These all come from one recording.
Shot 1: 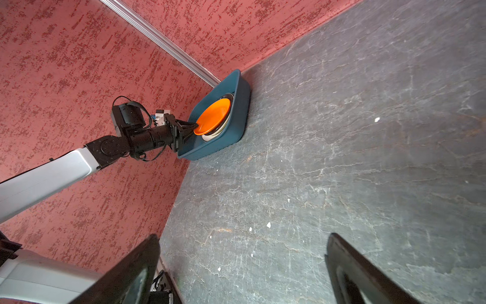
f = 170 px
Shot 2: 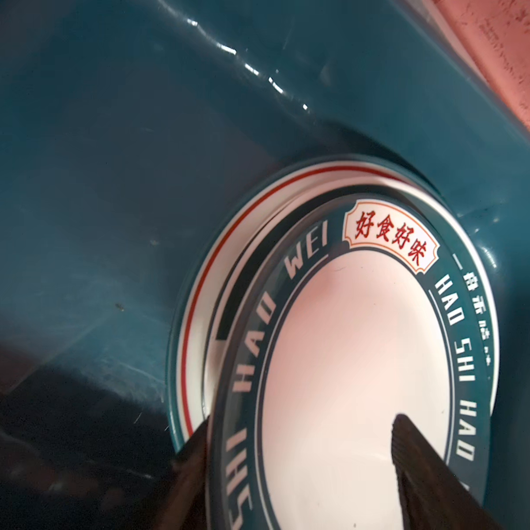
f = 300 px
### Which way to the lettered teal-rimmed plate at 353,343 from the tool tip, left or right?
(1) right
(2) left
(1)

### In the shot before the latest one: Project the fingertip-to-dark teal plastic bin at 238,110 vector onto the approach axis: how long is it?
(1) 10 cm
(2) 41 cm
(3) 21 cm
(2)

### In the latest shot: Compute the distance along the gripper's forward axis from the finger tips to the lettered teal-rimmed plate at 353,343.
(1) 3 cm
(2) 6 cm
(2)

